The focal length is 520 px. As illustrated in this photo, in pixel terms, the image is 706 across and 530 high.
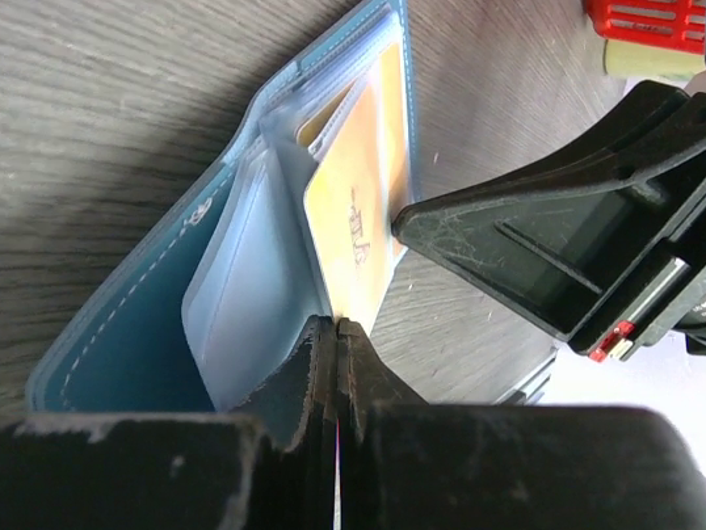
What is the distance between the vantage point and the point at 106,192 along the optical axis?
10.7 centimetres

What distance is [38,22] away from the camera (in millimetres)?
88

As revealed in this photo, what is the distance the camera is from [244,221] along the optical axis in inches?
5.10

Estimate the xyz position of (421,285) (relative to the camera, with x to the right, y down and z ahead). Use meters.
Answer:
(0.035, 0.010, 0.264)

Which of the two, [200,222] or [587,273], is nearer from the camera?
[200,222]

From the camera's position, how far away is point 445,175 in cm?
25.2

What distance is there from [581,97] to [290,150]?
0.41 metres

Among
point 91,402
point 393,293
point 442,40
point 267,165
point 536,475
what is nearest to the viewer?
point 536,475

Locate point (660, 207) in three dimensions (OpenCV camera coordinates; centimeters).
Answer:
(10.7, -2.0, 17.9)

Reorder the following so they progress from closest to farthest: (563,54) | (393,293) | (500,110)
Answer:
1. (393,293)
2. (500,110)
3. (563,54)

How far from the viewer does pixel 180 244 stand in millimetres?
120

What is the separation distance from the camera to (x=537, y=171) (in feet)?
0.64

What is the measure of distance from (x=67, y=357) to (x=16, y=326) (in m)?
0.01

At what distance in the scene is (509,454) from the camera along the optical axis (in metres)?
0.03

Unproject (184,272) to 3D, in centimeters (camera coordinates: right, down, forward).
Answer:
(-4.0, 0.2, 12.3)

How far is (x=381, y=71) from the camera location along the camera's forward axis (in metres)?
0.16

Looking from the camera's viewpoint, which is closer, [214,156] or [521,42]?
[214,156]

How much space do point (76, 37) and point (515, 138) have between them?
0.929ft

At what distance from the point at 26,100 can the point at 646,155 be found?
179 mm

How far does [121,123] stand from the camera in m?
0.10

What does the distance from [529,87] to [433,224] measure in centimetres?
19.4
